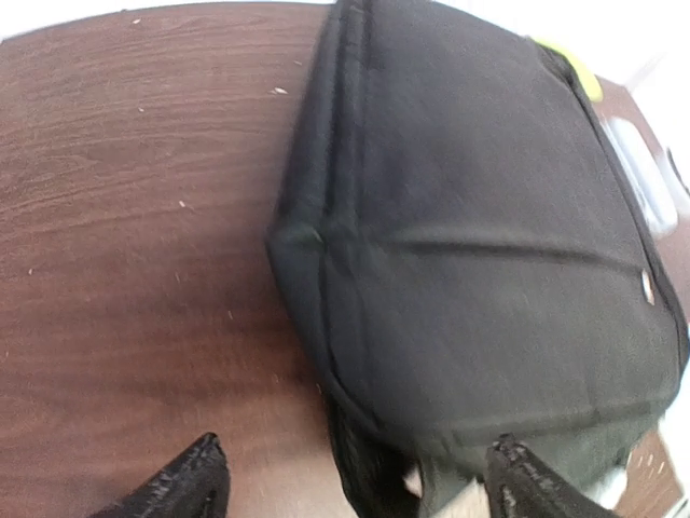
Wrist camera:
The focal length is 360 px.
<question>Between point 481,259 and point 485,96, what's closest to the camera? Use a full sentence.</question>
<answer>Checking point 481,259 against point 485,96, the one with less depth is point 481,259.</answer>
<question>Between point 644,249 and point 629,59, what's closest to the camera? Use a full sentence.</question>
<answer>Checking point 644,249 against point 629,59, the one with less depth is point 644,249.</answer>
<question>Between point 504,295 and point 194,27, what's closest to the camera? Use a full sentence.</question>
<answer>Checking point 504,295 against point 194,27, the one with less depth is point 504,295.</answer>
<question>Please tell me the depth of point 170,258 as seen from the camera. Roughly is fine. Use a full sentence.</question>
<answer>The z-distance from the camera to point 170,258 is 227 millimetres.</answer>
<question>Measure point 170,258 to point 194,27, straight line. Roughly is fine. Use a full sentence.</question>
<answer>The segment joining point 170,258 and point 194,27 has a length of 274 millimetres.</answer>
